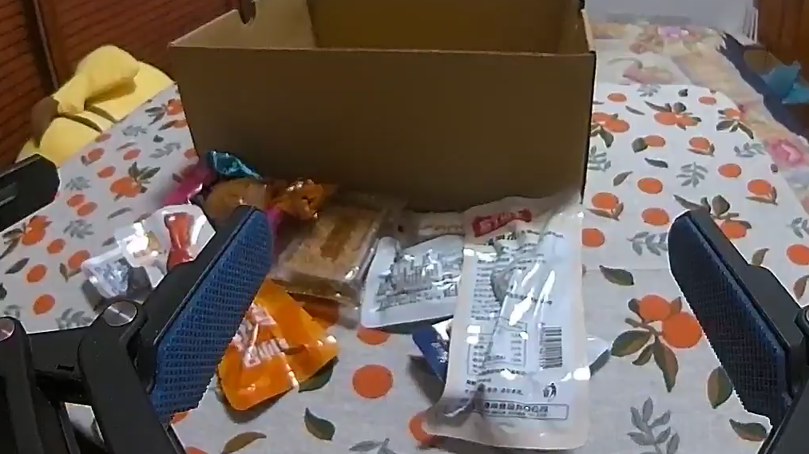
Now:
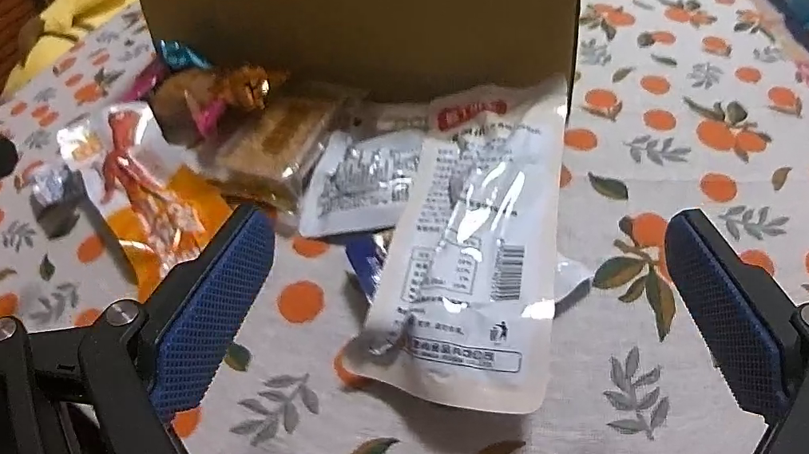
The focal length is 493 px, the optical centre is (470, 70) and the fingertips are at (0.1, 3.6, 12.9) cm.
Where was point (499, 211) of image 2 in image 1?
[538, 301]
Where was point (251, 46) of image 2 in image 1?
[293, 158]
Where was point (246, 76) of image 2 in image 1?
[303, 191]
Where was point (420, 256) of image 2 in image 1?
[478, 339]
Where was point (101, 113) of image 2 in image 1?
[156, 215]
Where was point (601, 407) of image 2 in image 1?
[627, 444]
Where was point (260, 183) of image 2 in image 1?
[323, 283]
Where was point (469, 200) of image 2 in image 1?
[514, 294]
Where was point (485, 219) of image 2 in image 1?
[527, 308]
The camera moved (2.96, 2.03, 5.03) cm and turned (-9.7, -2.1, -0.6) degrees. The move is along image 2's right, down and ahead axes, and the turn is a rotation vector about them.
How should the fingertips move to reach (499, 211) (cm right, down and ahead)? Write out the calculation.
Match in image 1: (538, 301)
Lens distortion: too large to triangulate
Depth by eye ≈ 18.6 cm
Right of the camera ≈ 1.1 cm
Down from the camera ≈ 5.5 cm
From the fingertips = (right, down, depth) − fingertips = (1.1, 5.5, 18.6) − (0.1, 3.6, 12.9) = (1.0, 1.9, 5.7) cm
Between the fingers? no
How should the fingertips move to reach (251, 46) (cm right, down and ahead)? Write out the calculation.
Match in image 1: (293, 158)
Lens distortion: too large to triangulate
Depth by eye ≈ 30.1 cm
Right of the camera ≈ -14.4 cm
Down from the camera ≈ -1.6 cm
From the fingertips = (right, down, depth) − fingertips = (-14.4, -1.6, 30.1) − (0.1, 3.6, 12.9) = (-14.5, -5.2, 17.2) cm
Between the fingers? no
